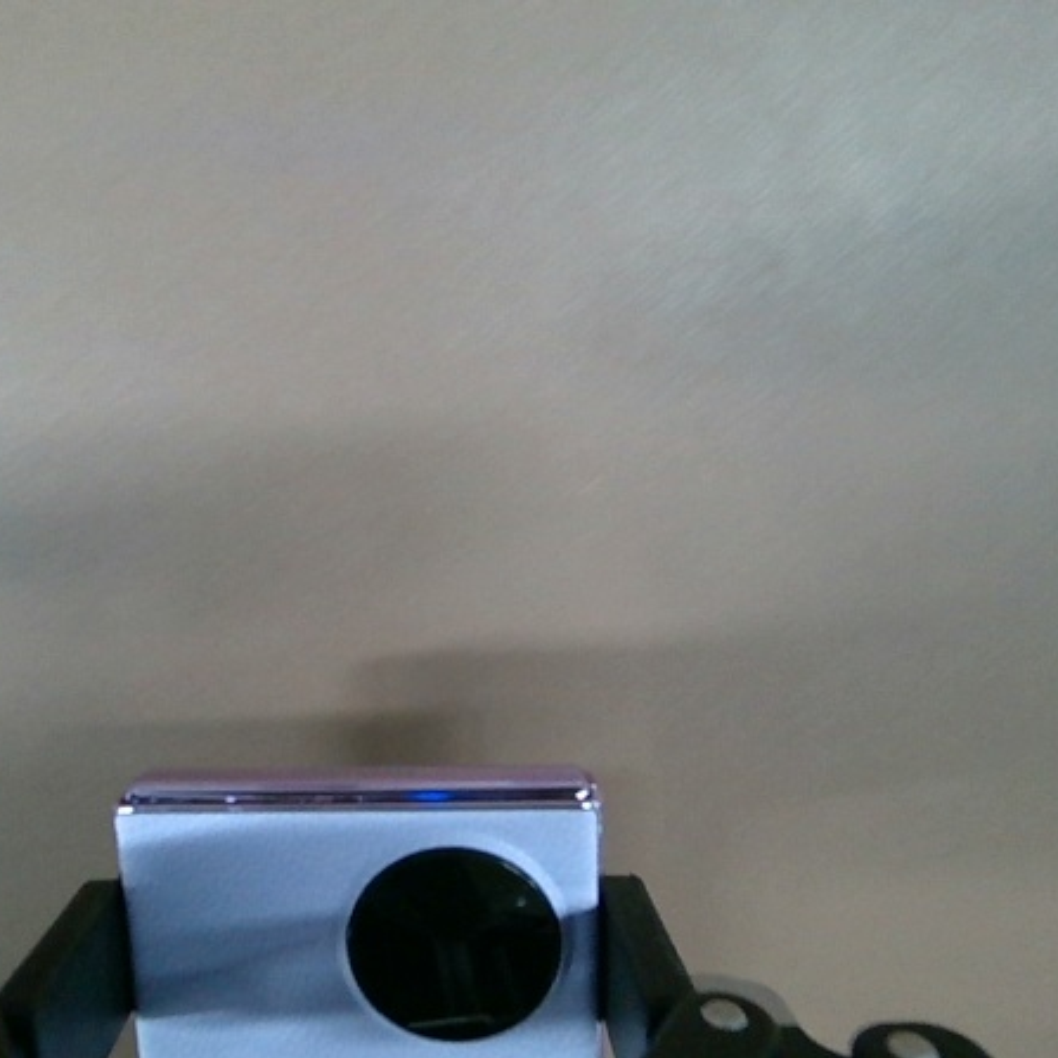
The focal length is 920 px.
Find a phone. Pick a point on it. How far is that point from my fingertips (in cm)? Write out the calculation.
Where the fingertips would meet: pixel (364, 905), depth ≈ 16.4 cm
Phone: pixel (358, 938), depth ≈ 13.3 cm
Forward = object depth − fingertip depth = 13.3 − 16.4 = -3.1 cm
Right of the fingertips ≈ 0.1 cm
Down from the fingertips ≈ -0.6 cm
Straight-line distance = √(forward² + right² + down²) = √((-3.1)² + 0.1² + (-0.6)²) = 3.2 cm
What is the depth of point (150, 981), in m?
0.138
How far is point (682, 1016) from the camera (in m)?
0.109
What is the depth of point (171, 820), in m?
0.134
